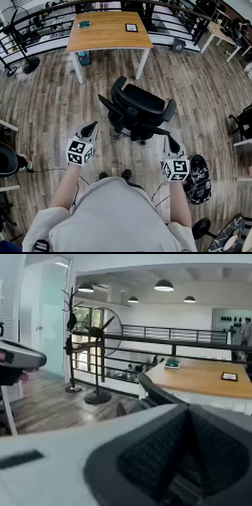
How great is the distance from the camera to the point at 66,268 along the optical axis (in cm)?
268.5

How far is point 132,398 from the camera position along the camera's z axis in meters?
2.827

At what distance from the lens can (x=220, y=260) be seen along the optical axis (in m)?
1.490

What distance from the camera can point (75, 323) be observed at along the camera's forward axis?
2.778 meters

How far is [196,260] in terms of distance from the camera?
166.9 cm
